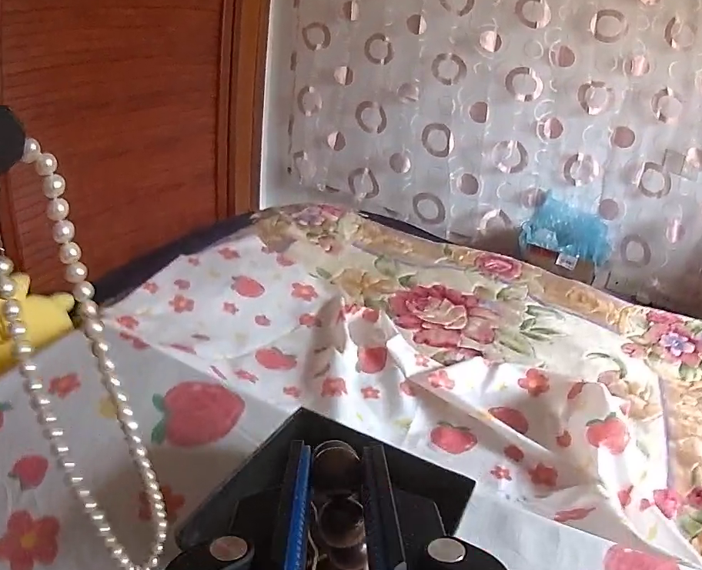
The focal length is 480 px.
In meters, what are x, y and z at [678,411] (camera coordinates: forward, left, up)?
(0.840, -0.730, -0.254)

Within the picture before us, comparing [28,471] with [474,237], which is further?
[474,237]

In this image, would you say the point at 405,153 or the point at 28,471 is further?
the point at 405,153

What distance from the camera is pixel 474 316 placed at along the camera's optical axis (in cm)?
111.2

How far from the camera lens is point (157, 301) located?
2.867 ft

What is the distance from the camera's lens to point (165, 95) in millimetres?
1053

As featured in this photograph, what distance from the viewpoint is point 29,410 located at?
1.126 ft

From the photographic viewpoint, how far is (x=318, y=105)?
214.9cm

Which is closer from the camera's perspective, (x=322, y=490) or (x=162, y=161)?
(x=322, y=490)

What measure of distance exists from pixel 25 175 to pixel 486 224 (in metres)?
1.777

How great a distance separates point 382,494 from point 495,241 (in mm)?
2078

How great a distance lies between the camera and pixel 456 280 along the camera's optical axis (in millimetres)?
1256

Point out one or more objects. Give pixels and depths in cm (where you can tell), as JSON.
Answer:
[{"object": "pearl necklace", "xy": [92, 328]}, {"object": "dark wooden bead strand", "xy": [343, 531]}, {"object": "black box", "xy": [444, 488], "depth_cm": 26.4}]

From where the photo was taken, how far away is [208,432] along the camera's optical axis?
0.352 m

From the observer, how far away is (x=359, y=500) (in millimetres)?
111

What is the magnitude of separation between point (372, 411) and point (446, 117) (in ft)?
5.014

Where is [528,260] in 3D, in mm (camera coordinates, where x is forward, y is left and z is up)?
(1761, -689, 107)

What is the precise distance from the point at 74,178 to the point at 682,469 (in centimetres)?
136.1
